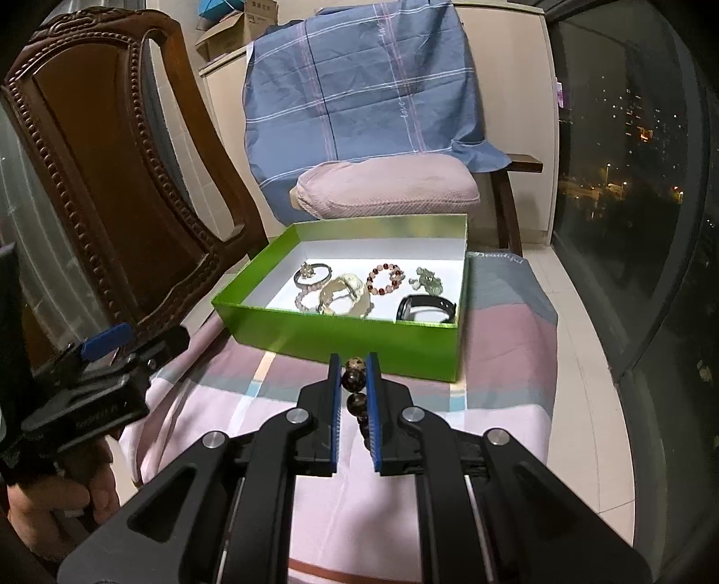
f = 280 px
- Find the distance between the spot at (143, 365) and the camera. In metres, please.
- 0.108m
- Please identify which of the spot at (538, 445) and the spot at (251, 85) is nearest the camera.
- The spot at (538, 445)
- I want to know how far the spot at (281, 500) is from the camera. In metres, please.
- 0.046m
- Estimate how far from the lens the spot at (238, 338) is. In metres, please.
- 0.326m
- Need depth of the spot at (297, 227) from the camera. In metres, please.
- 0.438m
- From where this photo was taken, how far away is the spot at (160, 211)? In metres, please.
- 0.280m
